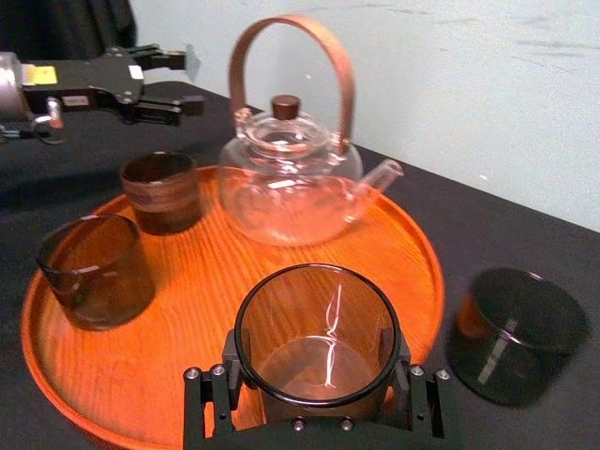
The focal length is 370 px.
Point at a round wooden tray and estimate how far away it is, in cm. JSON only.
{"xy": [115, 382], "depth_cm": 23.4}
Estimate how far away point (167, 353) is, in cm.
25.1
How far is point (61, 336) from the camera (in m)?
0.262
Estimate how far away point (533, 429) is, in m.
0.214
